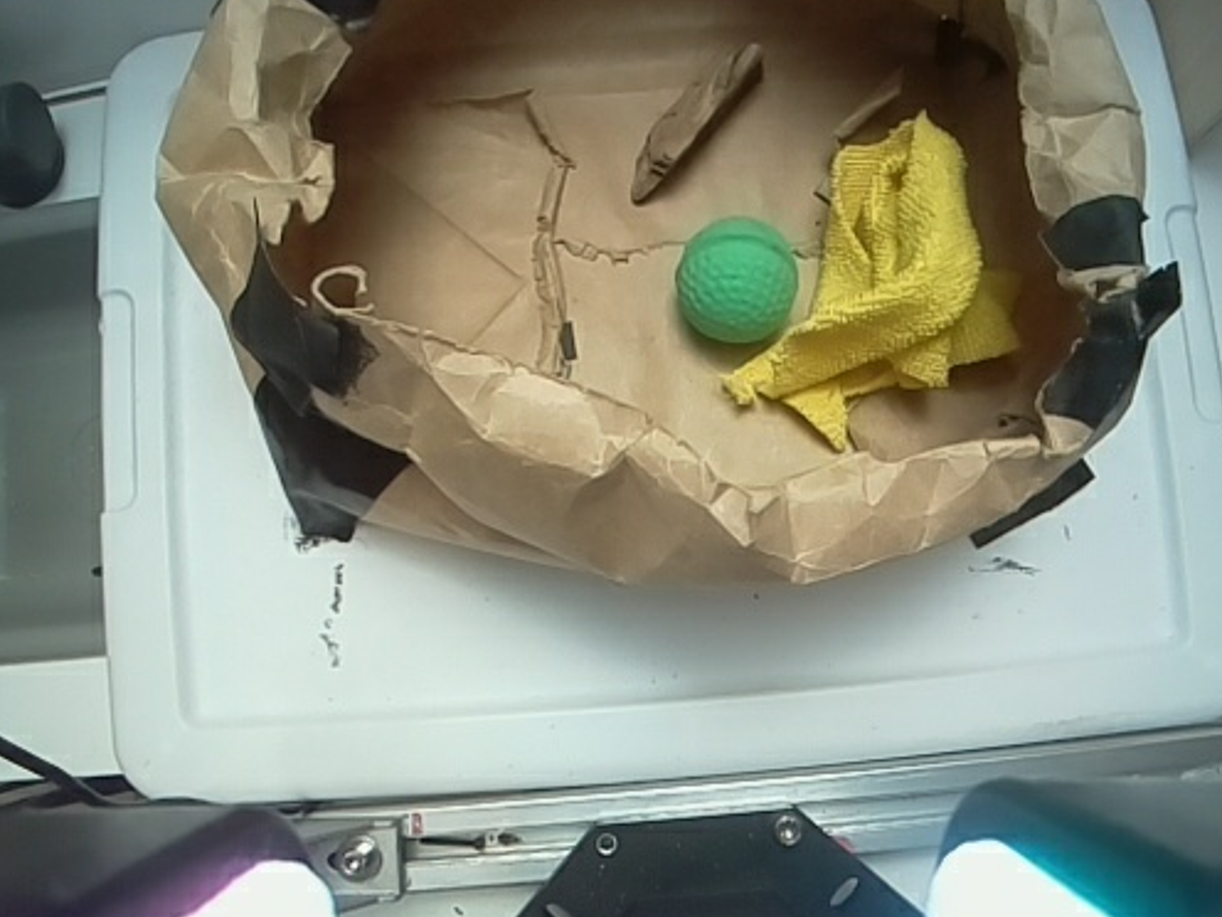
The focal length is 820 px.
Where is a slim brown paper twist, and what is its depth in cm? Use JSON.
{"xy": [695, 119], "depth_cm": 30.2}
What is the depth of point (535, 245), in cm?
30.6
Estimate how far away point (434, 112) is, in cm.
30.6
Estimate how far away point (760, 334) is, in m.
0.295
